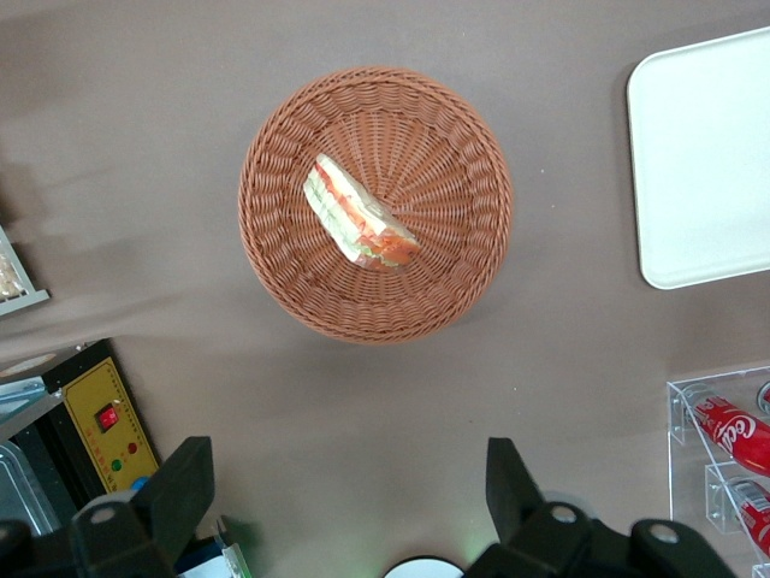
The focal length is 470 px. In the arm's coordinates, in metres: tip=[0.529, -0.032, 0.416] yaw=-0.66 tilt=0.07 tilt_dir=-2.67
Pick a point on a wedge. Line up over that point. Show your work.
Wedge: pixel (359, 217)
Going straight down, the gripper lands at: (386, 259)
Offset right in the image ≈ -0.023 m
Offset up in the image ≈ 0.058 m
Image right, in the arm's axes = (cos(yaw), sin(yaw)) = (cos(-0.66), sin(-0.66)) = (0.790, -0.613)
Image up, in the arm's axes = (-sin(yaw), cos(yaw)) = (0.613, 0.790)
Move = offset right * image right + offset up * image up = -0.023 * (0.790, -0.613) + 0.058 * (0.613, 0.790) = (0.017, 0.060) m
Goal = tip + move = (0.529, -0.032) + (0.017, 0.060) = (0.546, 0.028) m
Length of the move = sqrt(0.017^2 + 0.060^2) = 0.062 m
Already lined up (within 0.02 m)? 0.062 >= 0.02, so no
